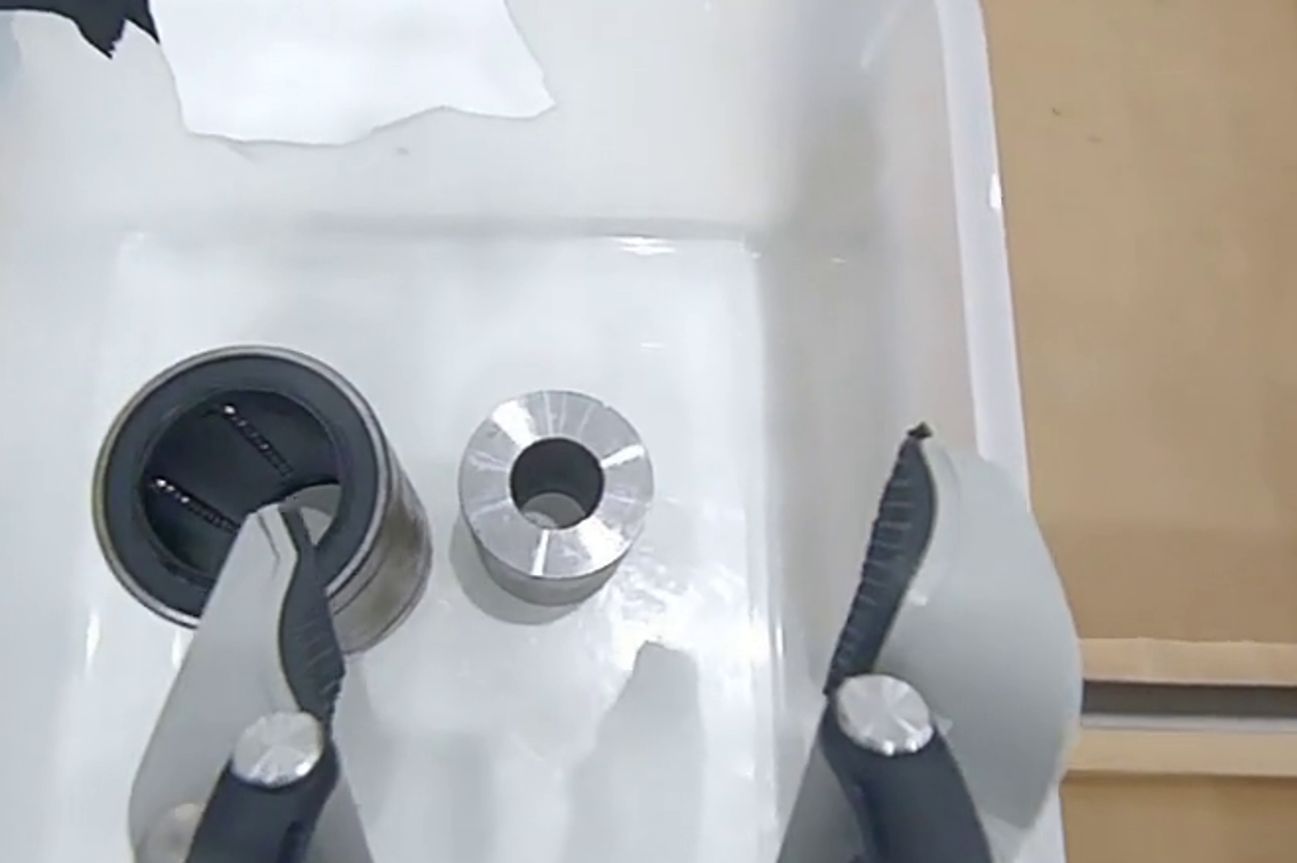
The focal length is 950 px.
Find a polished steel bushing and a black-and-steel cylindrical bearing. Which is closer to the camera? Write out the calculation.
Polished steel bushing: pixel (487, 475), depth ≈ 18.4 cm
Black-and-steel cylindrical bearing: pixel (142, 507), depth ≈ 16.3 cm
Depths: 16.3 < 18.4
Closer to the camera: black-and-steel cylindrical bearing
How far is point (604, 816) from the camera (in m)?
0.222
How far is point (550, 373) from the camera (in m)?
0.242
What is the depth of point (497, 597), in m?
0.230
